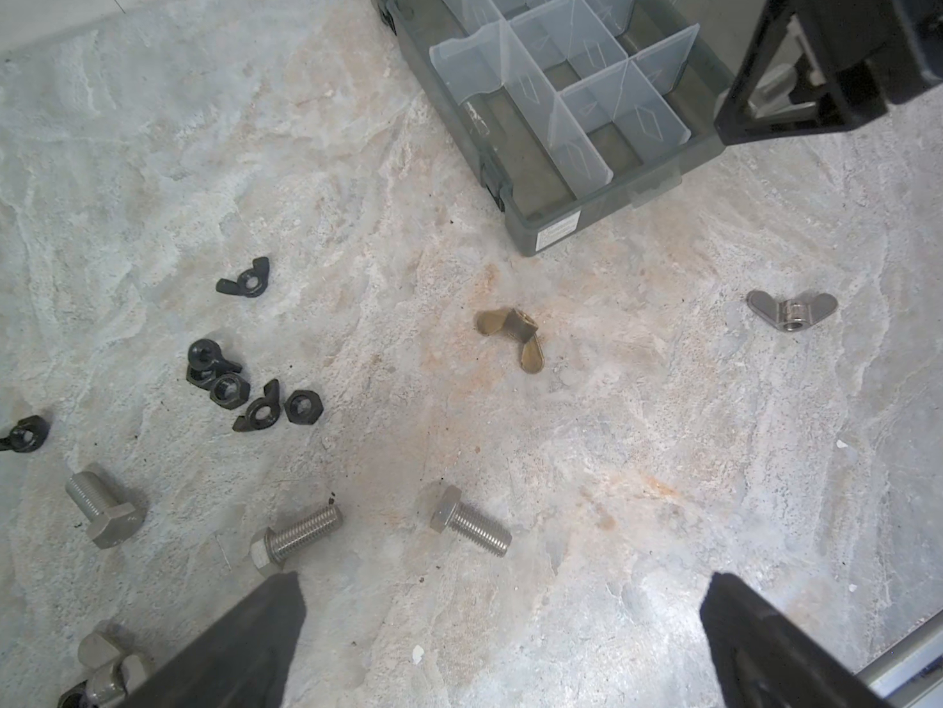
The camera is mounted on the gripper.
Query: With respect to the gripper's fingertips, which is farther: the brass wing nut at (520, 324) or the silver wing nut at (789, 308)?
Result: the silver wing nut
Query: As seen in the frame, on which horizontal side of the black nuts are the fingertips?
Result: right
